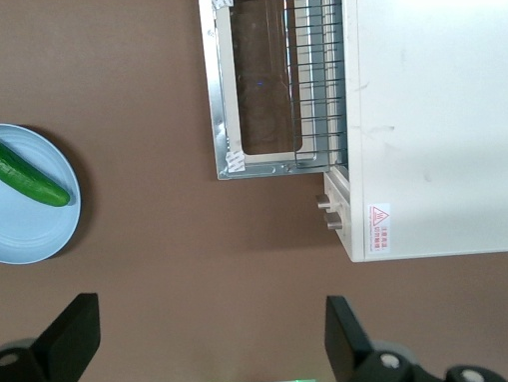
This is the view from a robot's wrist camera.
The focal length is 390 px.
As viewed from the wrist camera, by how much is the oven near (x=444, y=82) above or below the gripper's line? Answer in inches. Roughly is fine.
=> 4 inches up
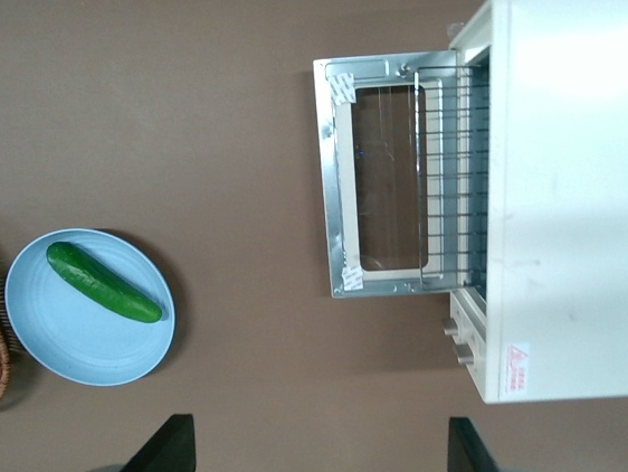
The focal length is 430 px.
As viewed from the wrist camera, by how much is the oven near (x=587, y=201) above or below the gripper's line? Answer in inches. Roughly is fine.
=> 3 inches up
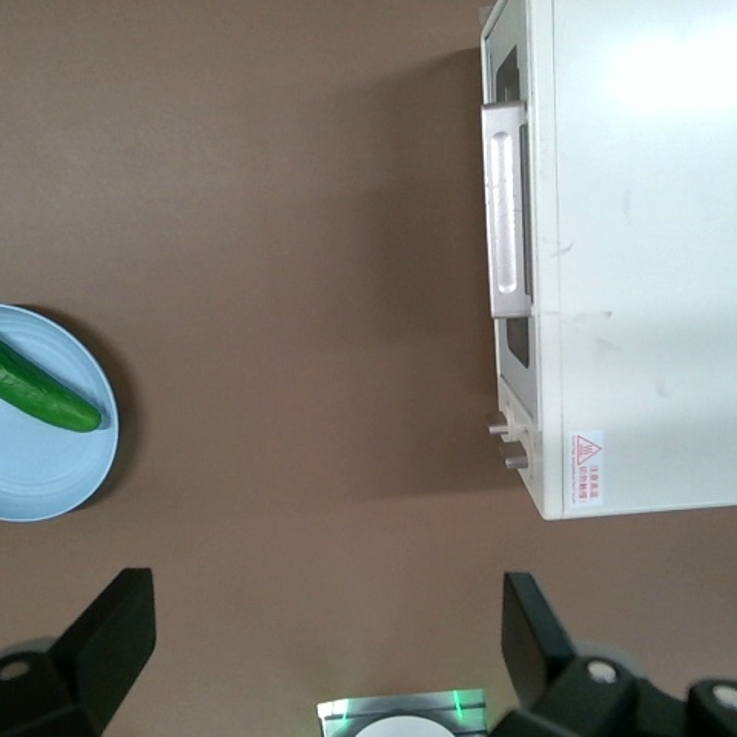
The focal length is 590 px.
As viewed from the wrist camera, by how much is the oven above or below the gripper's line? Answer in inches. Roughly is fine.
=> 4 inches up
